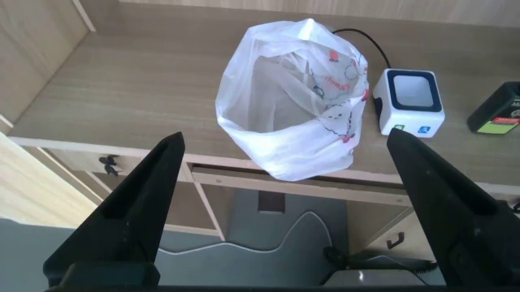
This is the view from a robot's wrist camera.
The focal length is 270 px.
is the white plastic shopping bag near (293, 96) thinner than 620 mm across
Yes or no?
Yes.

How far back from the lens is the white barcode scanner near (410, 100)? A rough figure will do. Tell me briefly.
The z-distance from the camera to the white barcode scanner near (410, 100) is 469 mm.

